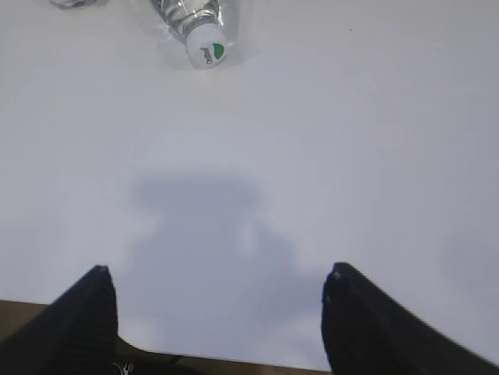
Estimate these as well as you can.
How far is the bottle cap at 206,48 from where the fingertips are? The fingertips are 265 millimeters from the bottle cap at 206,48.
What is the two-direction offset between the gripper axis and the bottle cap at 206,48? The sideways and vertical offset from the gripper's axis to the bottle cap at 206,48 is 3 millimeters to the left and 30 millimeters up.
